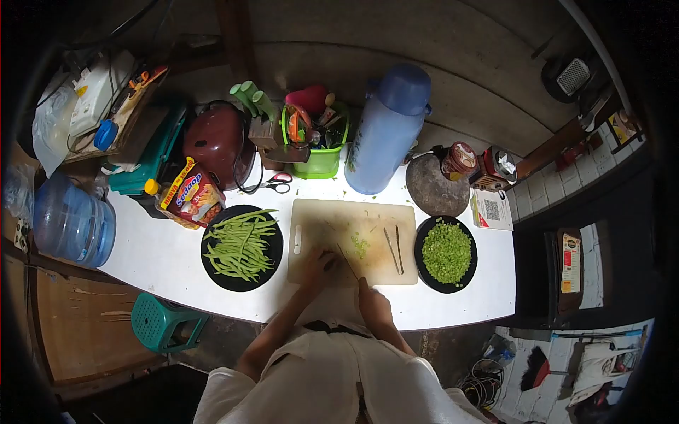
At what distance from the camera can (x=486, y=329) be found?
4.308 feet

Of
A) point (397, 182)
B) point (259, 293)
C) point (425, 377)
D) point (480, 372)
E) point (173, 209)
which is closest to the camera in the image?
point (425, 377)

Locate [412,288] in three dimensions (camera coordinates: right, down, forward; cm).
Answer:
(20.8, 17.1, 55.2)

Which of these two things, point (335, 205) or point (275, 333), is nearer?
point (275, 333)

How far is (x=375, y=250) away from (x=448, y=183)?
1.005ft

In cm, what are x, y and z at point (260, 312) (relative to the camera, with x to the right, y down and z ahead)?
(-19.3, 22.0, 49.9)

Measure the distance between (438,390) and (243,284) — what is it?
46.1cm

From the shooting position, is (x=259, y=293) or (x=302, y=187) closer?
(x=259, y=293)

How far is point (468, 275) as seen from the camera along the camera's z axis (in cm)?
55.2

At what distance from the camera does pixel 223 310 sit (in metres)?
0.49

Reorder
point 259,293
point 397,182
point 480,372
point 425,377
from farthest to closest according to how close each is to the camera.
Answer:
point 480,372, point 397,182, point 259,293, point 425,377

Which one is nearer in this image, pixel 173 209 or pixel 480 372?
pixel 173 209

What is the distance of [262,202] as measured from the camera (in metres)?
0.58

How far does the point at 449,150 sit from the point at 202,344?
174.0cm

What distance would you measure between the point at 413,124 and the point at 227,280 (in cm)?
54.6

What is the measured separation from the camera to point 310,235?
0.56 metres

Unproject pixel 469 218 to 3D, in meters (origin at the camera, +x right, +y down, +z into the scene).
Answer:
(0.447, -0.023, 0.631)

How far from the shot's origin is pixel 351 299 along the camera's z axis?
526mm

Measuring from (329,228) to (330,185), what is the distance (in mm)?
135

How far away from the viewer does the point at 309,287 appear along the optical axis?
48.4 cm

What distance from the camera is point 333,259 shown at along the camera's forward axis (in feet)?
1.72

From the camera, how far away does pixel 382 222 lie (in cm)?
58.7

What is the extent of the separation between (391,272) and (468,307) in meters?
0.29
